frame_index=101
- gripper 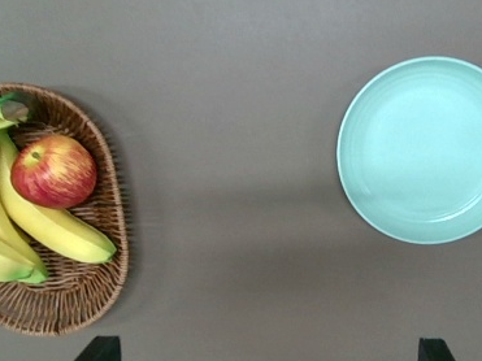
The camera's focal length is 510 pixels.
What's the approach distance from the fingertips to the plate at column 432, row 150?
38.5 centimetres more.
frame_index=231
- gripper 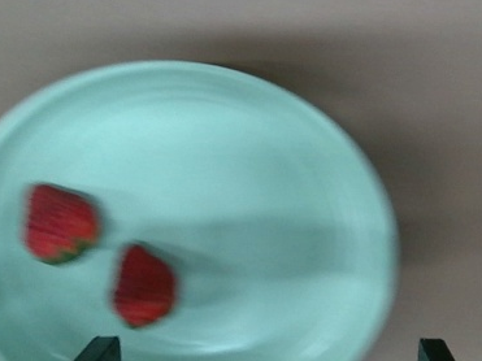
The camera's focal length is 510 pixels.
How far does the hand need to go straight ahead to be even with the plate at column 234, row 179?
Estimated 8.3 centimetres.
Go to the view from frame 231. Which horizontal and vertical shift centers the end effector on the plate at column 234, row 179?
Translate 2.3 centimetres to the left and 4.5 centimetres up.
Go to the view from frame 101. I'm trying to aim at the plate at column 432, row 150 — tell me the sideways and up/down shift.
Jog 14.9 centimetres to the right and 3.8 centimetres up.
